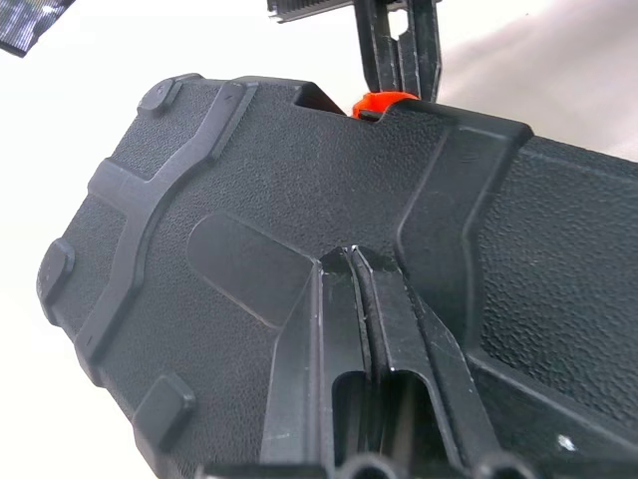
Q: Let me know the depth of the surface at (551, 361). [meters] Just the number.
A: 0.085
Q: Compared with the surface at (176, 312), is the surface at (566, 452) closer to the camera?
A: yes
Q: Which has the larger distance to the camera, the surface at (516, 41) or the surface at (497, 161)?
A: surface at (516, 41)
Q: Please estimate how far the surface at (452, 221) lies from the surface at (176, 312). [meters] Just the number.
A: 0.091
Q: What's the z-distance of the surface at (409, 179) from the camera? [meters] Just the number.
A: 0.112
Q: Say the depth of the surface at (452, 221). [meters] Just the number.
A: 0.104
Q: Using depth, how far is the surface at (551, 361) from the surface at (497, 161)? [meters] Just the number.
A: 0.053
